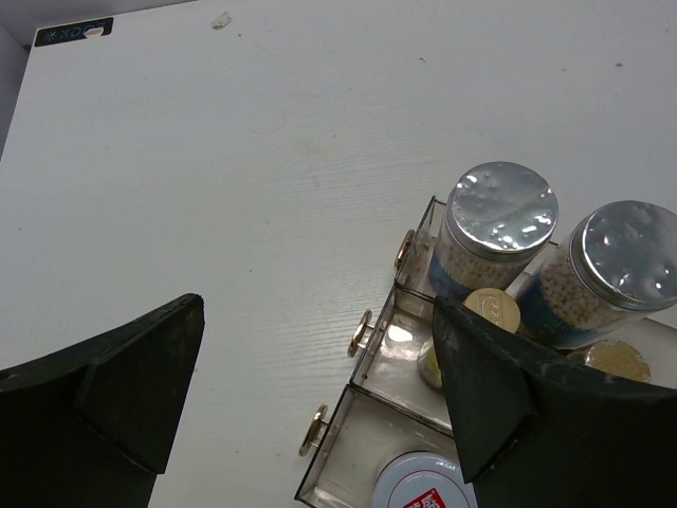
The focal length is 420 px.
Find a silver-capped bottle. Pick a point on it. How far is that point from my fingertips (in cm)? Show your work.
Where the fingertips would meet: pixel (315, 304), depth ≈ 14.9 cm
Silver-capped bottle: pixel (499, 221), depth ≈ 21.8 cm
Ahead = object depth - fingertip depth = 21.8 - 14.9 = 6.9 cm
Right of the fingertips ≈ 9.5 cm
Down from the fingertips ≈ -3.6 cm
Straight-line distance = √(ahead² + right² + down²) = √(6.9² + 9.5² + (-3.6)²) = 12.3 cm
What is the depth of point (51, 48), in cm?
55.6
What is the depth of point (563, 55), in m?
0.451
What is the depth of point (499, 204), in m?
0.222
